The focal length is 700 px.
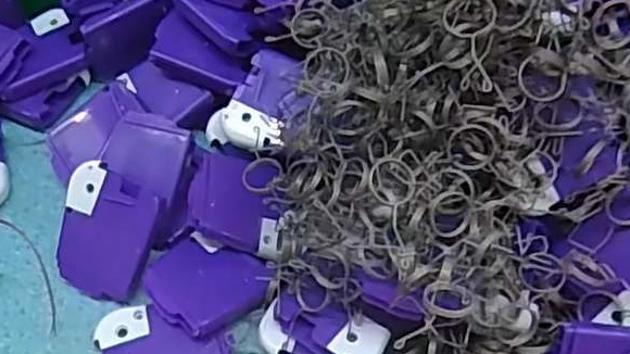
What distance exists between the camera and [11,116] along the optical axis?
402 millimetres

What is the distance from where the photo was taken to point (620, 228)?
0.299m

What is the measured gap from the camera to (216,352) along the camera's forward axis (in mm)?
322

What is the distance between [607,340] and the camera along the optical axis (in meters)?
0.273

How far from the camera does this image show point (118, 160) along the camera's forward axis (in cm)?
35.9

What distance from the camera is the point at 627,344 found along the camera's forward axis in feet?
0.889

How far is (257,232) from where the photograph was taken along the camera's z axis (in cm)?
34.3

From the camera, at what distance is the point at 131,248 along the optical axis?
33.4 centimetres

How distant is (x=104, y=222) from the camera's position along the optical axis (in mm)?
340
